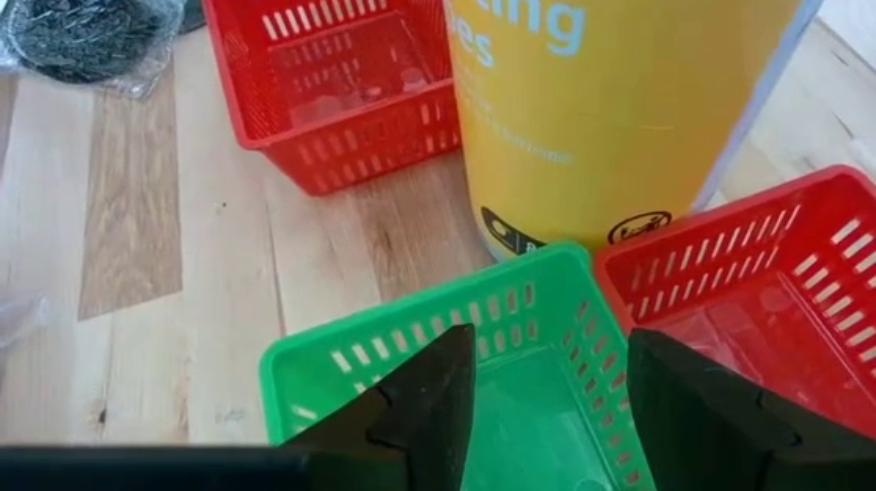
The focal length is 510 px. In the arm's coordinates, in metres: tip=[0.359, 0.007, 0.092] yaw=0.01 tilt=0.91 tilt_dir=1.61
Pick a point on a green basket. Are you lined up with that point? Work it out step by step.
Green basket: pixel (556, 457)
Where the gripper would land if lowered vertically: (539, 441)
Gap right in the picture: about 0.007 m
Gap up in the picture: about -0.006 m
Picture right, in the arm's axes = (cos(yaw), sin(yaw)) = (cos(0.01), sin(0.01)) = (1.000, 0.010)
Picture up, in the arm's axes = (-sin(yaw), cos(yaw)) = (-0.010, 1.000)
Move = gap right * picture right + gap up * picture up = 0.007 * (1.000, 0.010) + (-0.006) * (-0.010, 1.000) = (0.007, -0.006) m
Target = tip + move = (0.359, 0.007) + (0.007, -0.006) = (0.366, 0.001) m
Distance to move = sqrt(0.007^2 + (-0.006)^2) = 0.009 m
Lined up (within 0.02 m)? 0.009 < 0.02, so yes
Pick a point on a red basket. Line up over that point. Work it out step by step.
Red basket: pixel (796, 280)
Where the gripper would land if lowered vertically: (539, 441)
Gap right in the picture: about 0.117 m
Gap up in the picture: about 0.067 m
Picture right, in the arm's axes = (cos(yaw), sin(yaw)) = (cos(0.01), sin(0.01)) = (1.000, 0.010)
Picture up, in the arm's axes = (-sin(yaw), cos(yaw)) = (-0.010, 1.000)
Move = gap right * picture right + gap up * picture up = 0.117 * (1.000, 0.010) + 0.067 * (-0.010, 1.000) = (0.116, 0.068) m
Target = tip + move = (0.359, 0.007) + (0.116, 0.068) = (0.475, 0.075) m
Distance to move = sqrt(0.116^2 + 0.068^2) = 0.134 m
Lined up already (within 0.02 m)? 0.134 >= 0.02, so no
